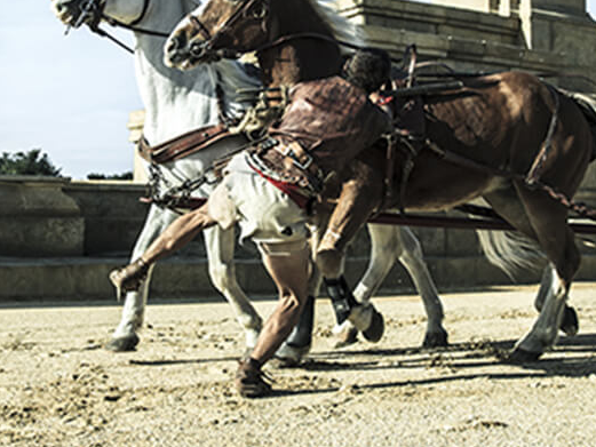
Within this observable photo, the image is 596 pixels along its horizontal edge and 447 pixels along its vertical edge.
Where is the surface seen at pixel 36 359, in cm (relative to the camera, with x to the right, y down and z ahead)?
(-151, 78, 637)

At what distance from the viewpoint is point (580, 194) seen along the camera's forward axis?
48.2ft

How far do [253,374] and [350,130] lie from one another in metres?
1.21

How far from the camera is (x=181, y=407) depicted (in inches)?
188

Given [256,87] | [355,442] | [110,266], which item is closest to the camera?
[355,442]

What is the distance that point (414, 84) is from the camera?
5979mm

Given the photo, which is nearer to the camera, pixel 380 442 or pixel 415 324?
pixel 380 442

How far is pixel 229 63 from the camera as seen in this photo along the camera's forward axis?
6789 millimetres

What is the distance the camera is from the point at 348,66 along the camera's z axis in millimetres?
5495

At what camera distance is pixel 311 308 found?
6270 millimetres

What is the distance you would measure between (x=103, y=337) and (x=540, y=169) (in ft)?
10.6

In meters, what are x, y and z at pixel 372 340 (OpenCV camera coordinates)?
(0.42, 0.66, 6.41)

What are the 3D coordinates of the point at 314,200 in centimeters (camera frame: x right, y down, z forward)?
(7, -11, 517)

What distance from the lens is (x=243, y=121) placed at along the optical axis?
6104 mm

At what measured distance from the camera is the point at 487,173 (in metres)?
5.91

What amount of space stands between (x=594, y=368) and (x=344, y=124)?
205 cm

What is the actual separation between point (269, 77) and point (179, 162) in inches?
45.4

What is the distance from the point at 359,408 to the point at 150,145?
2.66 m

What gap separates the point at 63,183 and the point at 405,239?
6.21 m

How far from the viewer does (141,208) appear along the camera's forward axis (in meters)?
13.2

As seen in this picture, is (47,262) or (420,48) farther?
(420,48)

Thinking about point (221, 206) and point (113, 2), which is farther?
point (113, 2)

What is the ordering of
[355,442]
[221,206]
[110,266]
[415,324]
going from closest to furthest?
[355,442]
[221,206]
[415,324]
[110,266]
